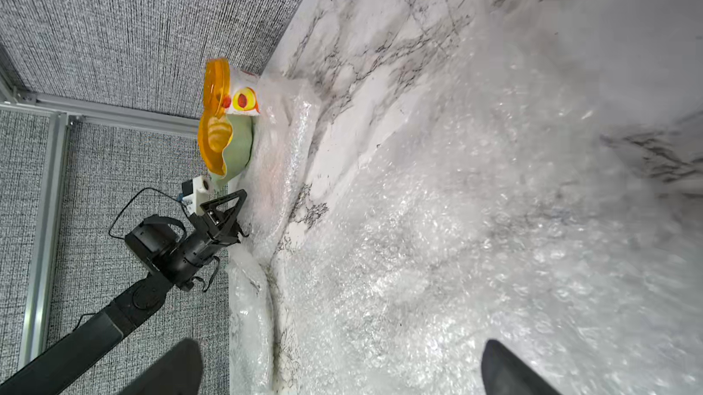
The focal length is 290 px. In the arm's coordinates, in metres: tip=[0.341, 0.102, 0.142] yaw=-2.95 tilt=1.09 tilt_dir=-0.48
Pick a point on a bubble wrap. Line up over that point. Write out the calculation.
Bubble wrap: pixel (493, 230)
Where the gripper would land: (343, 360)
Gap right in the image ≈ -0.018 m, ignoring height (the point only appears right of the landing spot because of the viewpoint)
Gap up in the image ≈ 0.042 m
Image right, in the arm's axes = (cos(yaw), sin(yaw)) = (cos(-2.95), sin(-2.95)) = (-0.982, -0.190)
Image up, in the arm's axes = (-sin(yaw), cos(yaw)) = (0.190, -0.982)
Move = gap right × image right + gap up × image up = -0.018 × (-0.982, -0.190) + 0.042 × (0.190, -0.982) = (0.026, -0.038) m
New position = tip + move = (0.341, 0.102) + (0.026, -0.038) = (0.367, 0.064) m
Length of the move = √(0.026² + (-0.038)²) = 0.046 m
Already lined up (within 0.02 m)? 0.046 ≥ 0.02, so no
